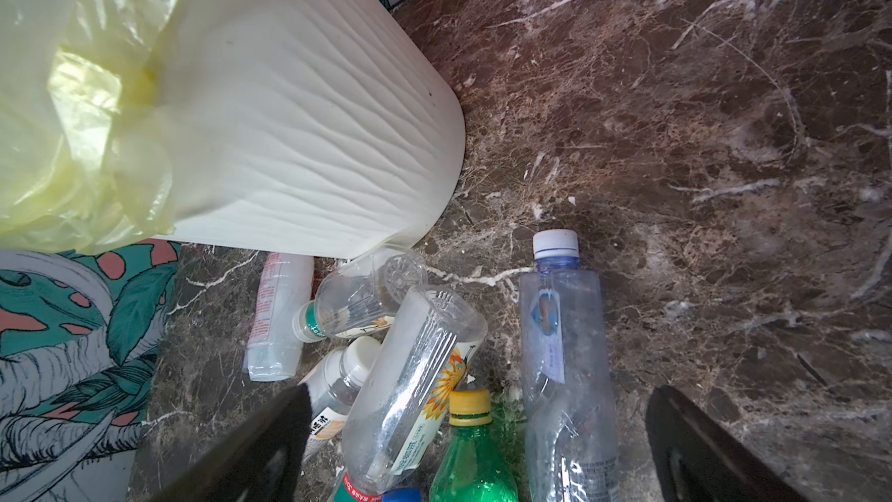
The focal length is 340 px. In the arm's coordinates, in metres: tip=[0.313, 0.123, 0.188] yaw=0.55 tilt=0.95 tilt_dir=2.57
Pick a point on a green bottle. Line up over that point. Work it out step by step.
Green bottle: pixel (471, 478)
Where the gripper would land: (594, 371)
Error right in the picture ≈ -0.085 m
Error up in the picture ≈ -0.062 m
Picture right, in the arm's axes = (cos(yaw), sin(yaw)) = (cos(0.55), sin(0.55)) = (0.853, 0.523)
Picture up, in the arm's axes = (-sin(yaw), cos(yaw)) = (-0.523, 0.853)
Move = error right × picture right + error up × picture up = -0.085 × (0.853, 0.523) + (-0.062) × (-0.523, 0.853) = (-0.040, -0.097) m
Goal = tip + move = (0.313, 0.123) + (-0.040, -0.097) = (0.273, 0.026) m
Length of the move = √((-0.040)² + (-0.097)²) = 0.105 m
Lined up already (within 0.02 m)? 0.105 ≥ 0.02, so no
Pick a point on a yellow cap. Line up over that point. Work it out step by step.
Yellow cap: pixel (468, 402)
Where the gripper would land: (594, 371)
Error right in the picture ≈ -0.089 m
Error up in the picture ≈ -0.021 m
Picture right, in the arm's axes = (cos(yaw), sin(yaw)) = (cos(0.55), sin(0.55)) = (0.853, 0.523)
Picture up, in the arm's axes = (-sin(yaw), cos(yaw)) = (-0.523, 0.853)
Move = error right × picture right + error up × picture up = -0.089 × (0.853, 0.523) + (-0.021) × (-0.523, 0.853) = (-0.065, -0.064) m
Goal = tip + move = (0.313, 0.123) + (-0.065, -0.064) = (0.248, 0.059) m
Length of the move = √((-0.065)² + (-0.064)²) = 0.091 m
Lined up already (within 0.02 m)? 0.091 ≥ 0.02, so no
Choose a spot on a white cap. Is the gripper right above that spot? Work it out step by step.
White cap: pixel (556, 242)
Where the gripper would land: (594, 371)
Error right in the picture ≈ -0.016 m
Error up in the picture ≈ 0.077 m
Picture right, in the arm's axes = (cos(yaw), sin(yaw)) = (cos(0.55), sin(0.55)) = (0.853, 0.523)
Picture up, in the arm's axes = (-sin(yaw), cos(yaw)) = (-0.523, 0.853)
Move = error right × picture right + error up × picture up = -0.016 × (0.853, 0.523) + 0.077 × (-0.523, 0.853) = (-0.054, 0.057) m
Goal = tip + move = (0.313, 0.123) + (-0.054, 0.057) = (0.259, 0.180) m
Length of the move = √((-0.054)² + 0.057²) = 0.079 m
Lined up (within 0.02 m)? 0.079 ≥ 0.02, so no
